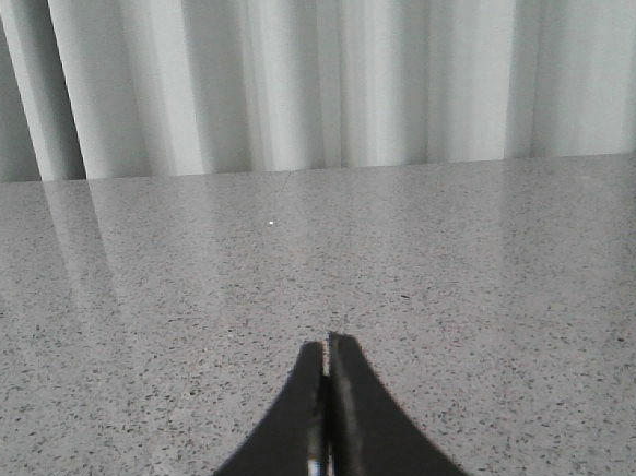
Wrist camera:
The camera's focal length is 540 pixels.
Operator: Length of the straight line joining the spot at pixel (183, 280) and the spot at pixel (198, 2), in inches? A rough figure will do. Answer in JSON.
Robot: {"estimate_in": 16}
Operator: What's the camera's distance to the spot at pixel (358, 420), in inches? A rough figure will do. Answer in JSON.
Robot: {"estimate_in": 3}
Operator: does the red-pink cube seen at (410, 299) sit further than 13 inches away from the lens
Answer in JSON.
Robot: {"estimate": null}
